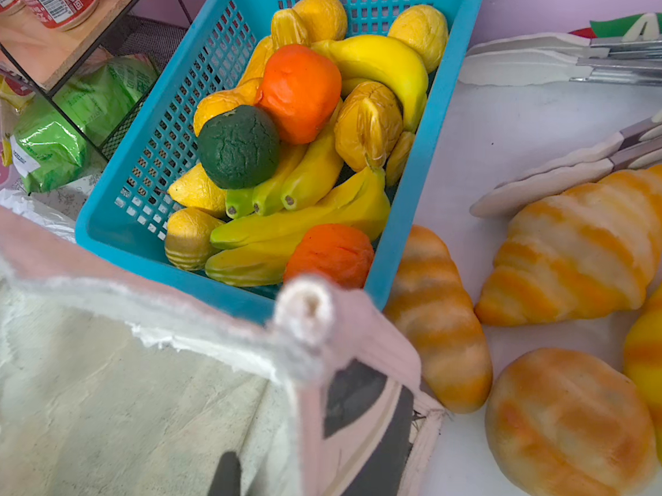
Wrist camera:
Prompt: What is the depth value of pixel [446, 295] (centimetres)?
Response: About 28.5 cm.

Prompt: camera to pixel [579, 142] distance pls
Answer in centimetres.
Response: Close to 35.1 cm.

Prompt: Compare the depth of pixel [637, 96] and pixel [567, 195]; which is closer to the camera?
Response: That's pixel [567, 195].

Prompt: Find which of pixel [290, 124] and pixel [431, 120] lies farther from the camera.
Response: My answer is pixel [290, 124].

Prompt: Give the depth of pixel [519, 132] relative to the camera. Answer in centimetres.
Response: Approximately 36.8 cm.

